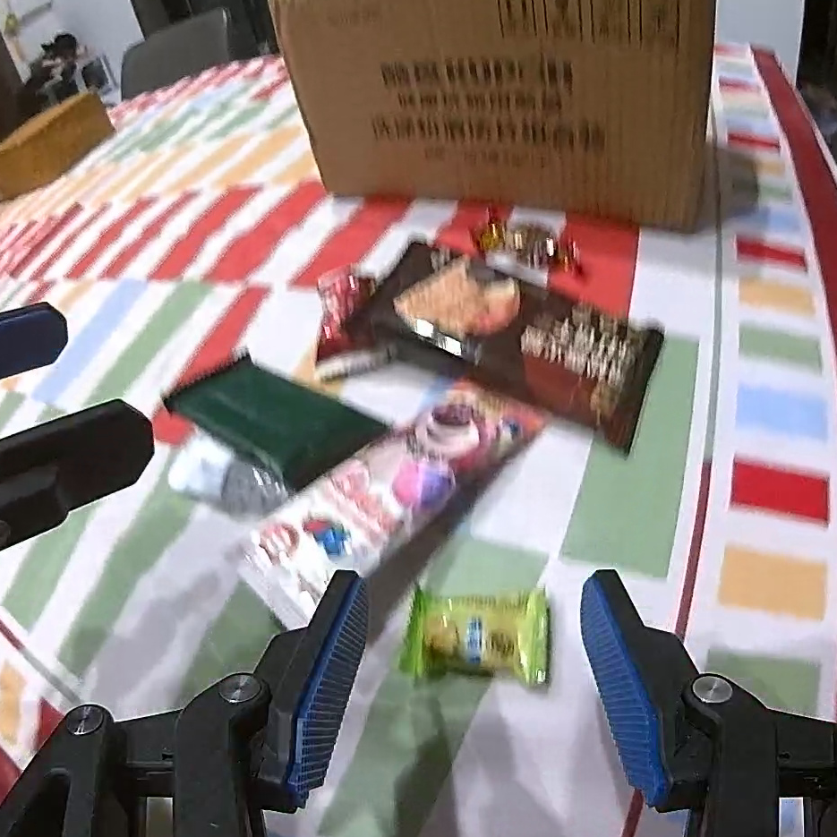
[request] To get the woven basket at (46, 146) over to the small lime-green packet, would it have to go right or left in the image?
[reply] right
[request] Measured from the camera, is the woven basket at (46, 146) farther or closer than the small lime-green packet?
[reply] farther
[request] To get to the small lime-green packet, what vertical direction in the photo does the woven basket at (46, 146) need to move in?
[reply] down
